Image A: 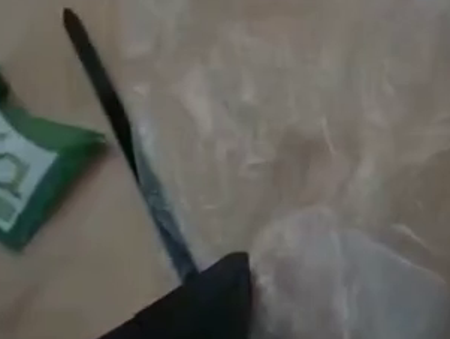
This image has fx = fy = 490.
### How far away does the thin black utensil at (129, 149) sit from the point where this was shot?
Around 11.9 centimeters.

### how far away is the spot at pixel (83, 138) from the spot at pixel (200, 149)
Around 2.6 centimeters.

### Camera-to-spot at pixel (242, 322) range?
Around 9.9 centimeters.

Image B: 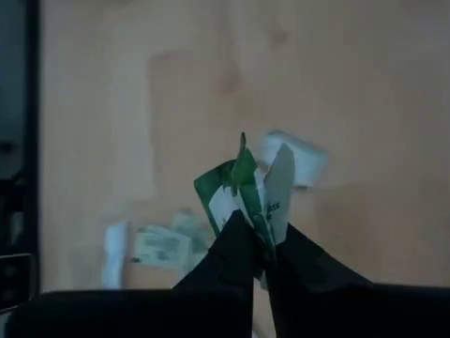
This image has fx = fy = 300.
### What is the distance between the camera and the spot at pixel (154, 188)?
Around 27.0 centimeters.

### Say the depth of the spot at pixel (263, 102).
Around 26.2 centimeters.

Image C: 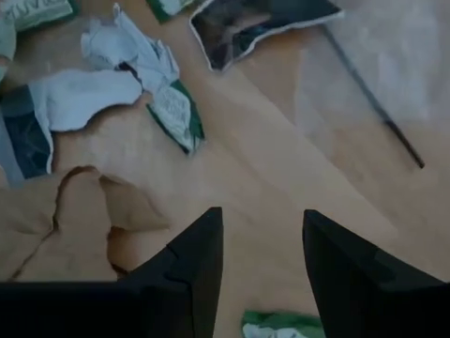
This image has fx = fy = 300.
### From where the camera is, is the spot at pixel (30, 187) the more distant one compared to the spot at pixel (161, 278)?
Yep.

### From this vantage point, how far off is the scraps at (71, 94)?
Around 20.4 centimeters.

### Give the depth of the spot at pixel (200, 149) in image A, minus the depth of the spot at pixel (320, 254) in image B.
4.8 centimeters.

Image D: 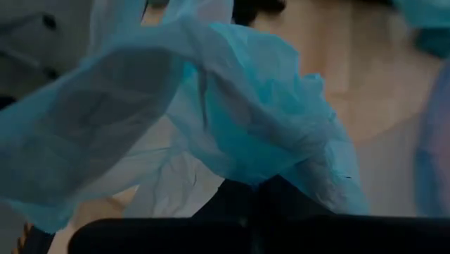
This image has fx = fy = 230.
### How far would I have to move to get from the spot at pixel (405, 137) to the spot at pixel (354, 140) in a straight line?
Around 9.1 centimeters.

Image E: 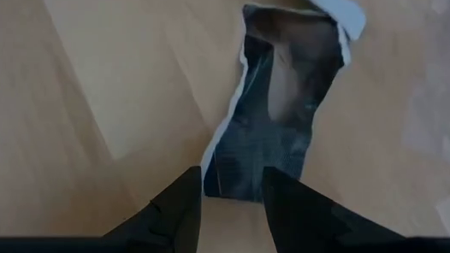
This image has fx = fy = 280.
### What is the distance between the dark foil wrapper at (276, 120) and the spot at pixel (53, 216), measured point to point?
Around 10.2 centimeters.

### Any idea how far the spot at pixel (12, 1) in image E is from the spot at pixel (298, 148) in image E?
Around 14.0 centimeters.

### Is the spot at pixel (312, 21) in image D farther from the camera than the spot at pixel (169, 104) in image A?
Yep.

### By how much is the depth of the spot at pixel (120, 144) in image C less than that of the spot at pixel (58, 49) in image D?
119.5 centimeters.

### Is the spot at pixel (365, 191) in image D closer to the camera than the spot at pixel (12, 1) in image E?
Nope.

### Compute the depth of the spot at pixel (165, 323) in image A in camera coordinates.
Around 7.5 centimeters.

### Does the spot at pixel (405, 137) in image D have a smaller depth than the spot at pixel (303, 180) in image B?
Nope.

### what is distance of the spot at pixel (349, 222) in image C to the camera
Around 18.6 centimeters.

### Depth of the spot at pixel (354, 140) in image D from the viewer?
Around 38.7 centimeters.

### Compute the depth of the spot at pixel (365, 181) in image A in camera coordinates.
Around 11.3 centimeters.

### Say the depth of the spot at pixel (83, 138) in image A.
Around 11.7 centimeters.

